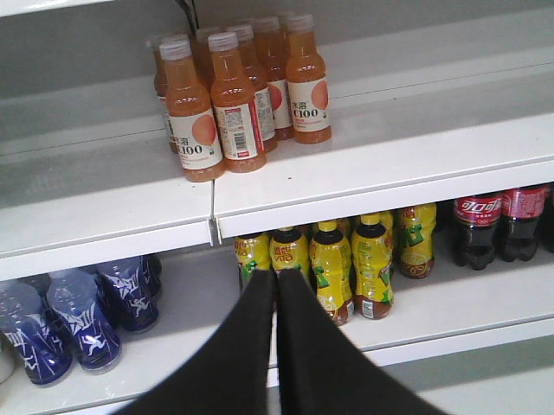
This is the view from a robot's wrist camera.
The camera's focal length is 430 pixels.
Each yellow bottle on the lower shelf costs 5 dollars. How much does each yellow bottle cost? Each yellow bottle costs 5 dollars.
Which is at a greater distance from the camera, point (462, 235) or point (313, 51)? My answer is point (462, 235).
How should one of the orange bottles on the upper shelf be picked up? Grip its body gently, keeping it upright
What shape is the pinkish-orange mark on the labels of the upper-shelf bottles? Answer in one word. Round
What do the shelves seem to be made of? The shelves seem to be made of white-painted metal.
